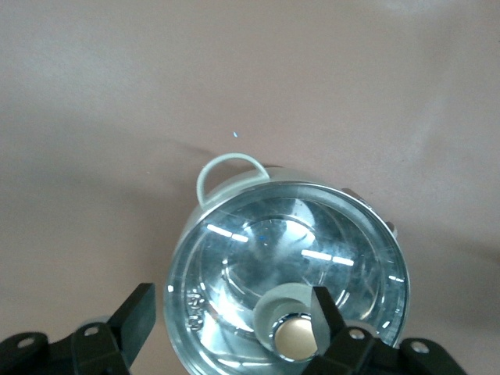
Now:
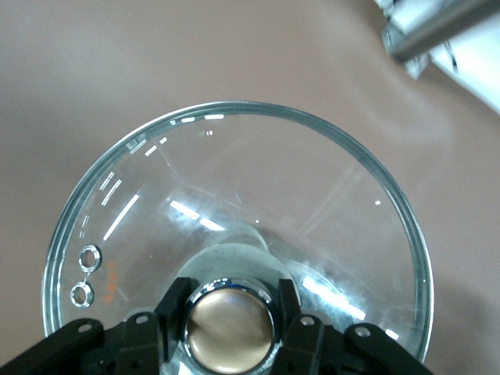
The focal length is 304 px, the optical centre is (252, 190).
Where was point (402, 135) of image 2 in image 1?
[410, 14]
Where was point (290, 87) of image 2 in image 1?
out of view
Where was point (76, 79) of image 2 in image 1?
[26, 47]
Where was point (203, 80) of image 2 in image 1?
[162, 12]
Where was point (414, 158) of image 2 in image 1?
[430, 38]
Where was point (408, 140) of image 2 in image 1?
[418, 18]
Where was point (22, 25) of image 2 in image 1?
out of view
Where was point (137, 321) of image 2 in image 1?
on the gripper
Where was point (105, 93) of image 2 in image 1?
[62, 55]
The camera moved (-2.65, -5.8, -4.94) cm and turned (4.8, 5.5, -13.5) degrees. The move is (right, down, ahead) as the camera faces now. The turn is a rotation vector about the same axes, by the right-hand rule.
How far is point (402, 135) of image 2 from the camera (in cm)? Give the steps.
Match in image 1: (410, 14)
Lens distortion: small
With the camera's turn undone = (410, 14) rotated by (-4.8, -5.5, 13.5) degrees = (400, 88)
Parallax in y = 88 - 135 = -47 px
Pixels from centre = 88 - 190 = -102 px
Depth = (focal length * move down - pixels from centre * move ahead) / parallax = (304 * (-5.8) - (-102) * (-4.94)) / (-47) = (-1763.2 - 503.88) / (-47) = -2267.08 / (-47) = 48.2 cm
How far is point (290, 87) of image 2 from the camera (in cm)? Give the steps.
Match in image 1: out of view, so can't triangulate
Depth: about 44.6 cm
